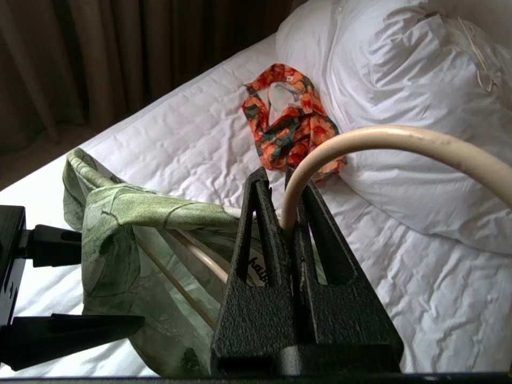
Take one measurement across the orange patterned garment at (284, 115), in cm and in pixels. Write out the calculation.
True size ≈ 22.1 cm
Opposite edges: (253, 132), (319, 97)
Size in pixels = sqrt((319 - 253)^2 + (132 - 97)^2) = 75 px
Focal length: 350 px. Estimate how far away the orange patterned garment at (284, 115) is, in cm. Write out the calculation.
Depth = focal length * true size / size in pixels = 350 * 22.1 / 75 = 103.1 cm
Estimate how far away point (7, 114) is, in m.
1.633
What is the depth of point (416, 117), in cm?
85.7
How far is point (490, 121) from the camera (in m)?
0.847
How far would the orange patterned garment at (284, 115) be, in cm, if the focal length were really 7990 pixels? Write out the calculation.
Depth = focal length * true size / size in pixels = 7990 * 22.1 / 75 = 2354.4 cm
